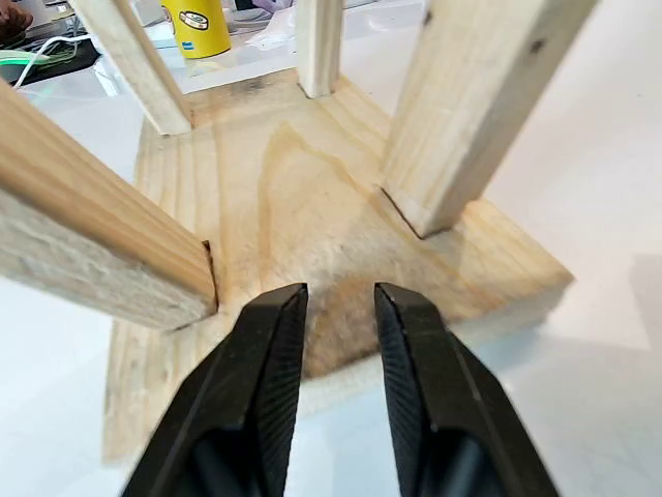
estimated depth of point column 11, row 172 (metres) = 0.063
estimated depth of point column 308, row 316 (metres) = 0.104
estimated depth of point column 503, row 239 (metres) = 0.111
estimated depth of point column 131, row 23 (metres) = 0.166
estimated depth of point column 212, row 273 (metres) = 0.119
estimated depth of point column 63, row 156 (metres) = 0.077
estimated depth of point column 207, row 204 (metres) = 0.150
